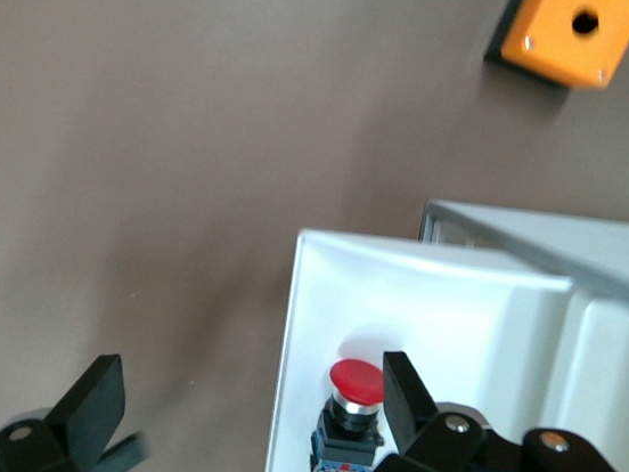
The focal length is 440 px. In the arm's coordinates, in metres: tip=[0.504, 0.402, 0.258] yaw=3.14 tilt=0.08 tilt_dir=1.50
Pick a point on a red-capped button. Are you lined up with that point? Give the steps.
Red-capped button: pixel (356, 380)
Spot straight below the gripper: (268, 210)
Error right in the picture ≈ 0.055 m
Error up in the picture ≈ -0.068 m
Picture right, in the arm's axes = (cos(yaw), sin(yaw)) = (cos(3.14), sin(3.14)) = (-1.000, 0.002)
Picture up, in the arm's axes = (-sin(yaw), cos(yaw)) = (-0.002, -1.000)
Move = error right × picture right + error up × picture up = 0.055 × (-1.000, 0.002) + (-0.068) × (-0.002, -1.000) = (-0.055, 0.068) m
New position = tip + move = (0.504, 0.402) + (-0.055, 0.068) = (0.449, 0.470) m
Length of the move = √((-0.055)² + 0.068²) = 0.087 m
Lined up (within 0.02 m)? 0.087 ≥ 0.02, so no
